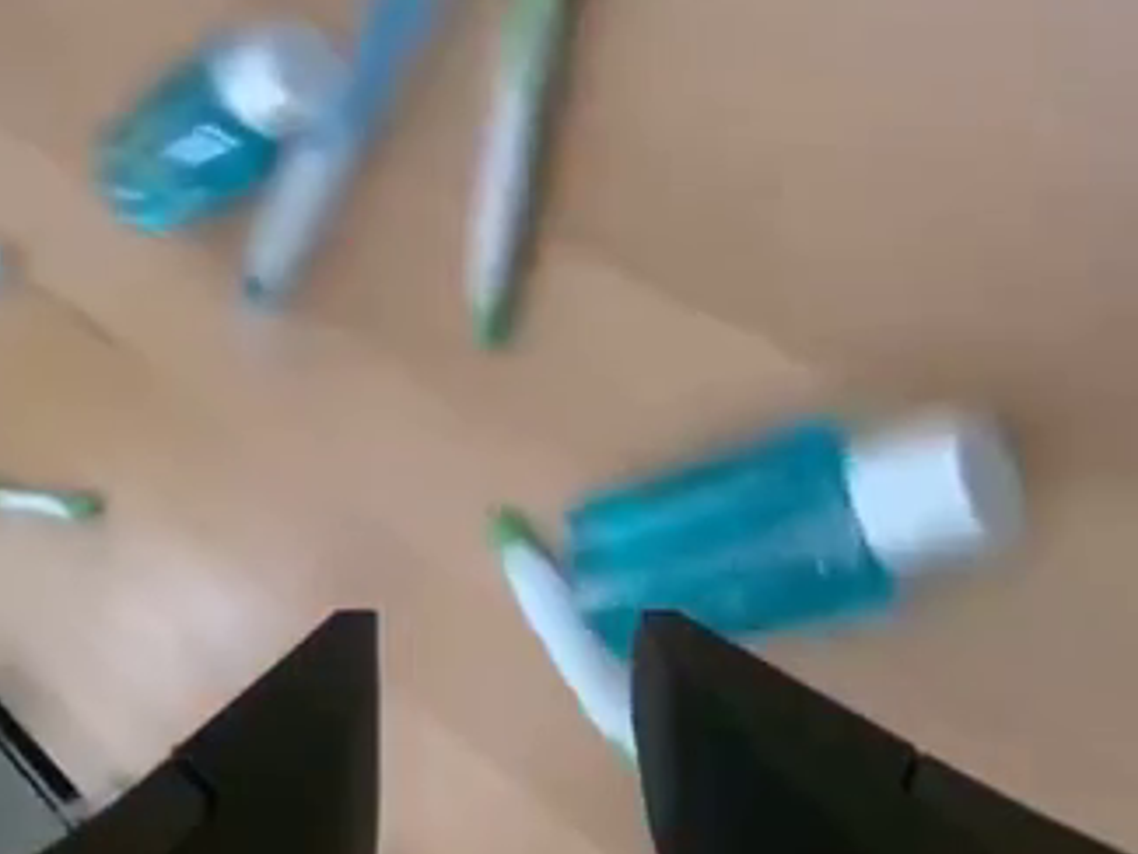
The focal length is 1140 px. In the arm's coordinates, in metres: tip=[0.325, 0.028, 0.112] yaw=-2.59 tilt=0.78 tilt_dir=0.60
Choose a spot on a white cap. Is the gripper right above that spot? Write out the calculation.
White cap: pixel (933, 481)
Where the gripper would land: (997, 377)
Offset right in the image ≈ -0.002 m
Offset up in the image ≈ -0.014 m
Image right, in the arm's axes = (cos(yaw), sin(yaw)) = (cos(-2.59), sin(-2.59)) = (-0.852, -0.524)
Image up, in the arm's axes = (-sin(yaw), cos(yaw)) = (0.524, -0.852)
Move = offset right × image right + offset up × image up = -0.002 × (-0.852, -0.524) + (-0.014) × (0.524, -0.852) = (-0.006, 0.013) m
Target = tip + move = (0.325, 0.028) + (-0.006, 0.013) = (0.319, 0.041) m
Distance to move = √((-0.006)² + 0.013²) = 0.014 m
Lined up (within 0.02 m)? 0.014 < 0.02, so yes
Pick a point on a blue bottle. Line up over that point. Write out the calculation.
Blue bottle: pixel (194, 145)
Where the gripper would land: (997, 377)
Offset right in the image ≈ -0.198 m
Offset up in the image ≈ 0.023 m
Image right, in the arm's axes = (cos(yaw), sin(yaw)) = (cos(-2.59), sin(-2.59)) = (-0.852, -0.524)
Image up, in the arm's axes = (-sin(yaw), cos(yaw)) = (0.524, -0.852)
Move = offset right × image right + offset up × image up = -0.198 × (-0.852, -0.524) + 0.023 × (0.524, -0.852) = (0.181, 0.084) m
Target = tip + move = (0.325, 0.028) + (0.181, 0.084) = (0.506, 0.112) m
Distance to move = √(0.181² + 0.084²) = 0.200 m
Already lined up (within 0.02 m)? 0.200 ≥ 0.02, so no
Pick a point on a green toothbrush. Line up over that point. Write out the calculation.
Green toothbrush: pixel (530, 89)
Where the gripper would land: (997, 377)
Offset right in the image ≈ -0.101 m
Offset up in the image ≈ 0.042 m
Image right, in the arm's axes = (cos(yaw), sin(yaw)) = (cos(-2.59), sin(-2.59)) = (-0.852, -0.524)
Image up, in the arm's axes = (-sin(yaw), cos(yaw)) = (0.524, -0.852)
Move = offset right × image right + offset up × image up = -0.101 × (-0.852, -0.524) + 0.042 × (0.524, -0.852) = (0.108, 0.017) m
Target = tip + move = (0.325, 0.028) + (0.108, 0.017) = (0.433, 0.045) m
Distance to move = √(0.108² + 0.017²) = 0.109 m
Already lined up (within 0.02 m)? 0.109 ≥ 0.02, so no
